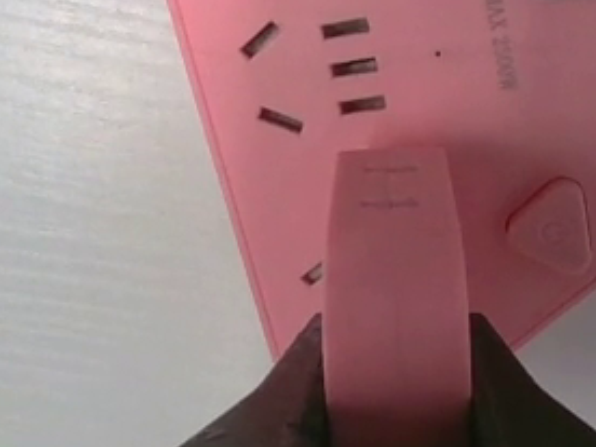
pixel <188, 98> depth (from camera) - 0.195 m
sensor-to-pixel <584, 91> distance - 0.147 m
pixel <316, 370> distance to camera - 0.116 m
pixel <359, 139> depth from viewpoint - 0.156 m
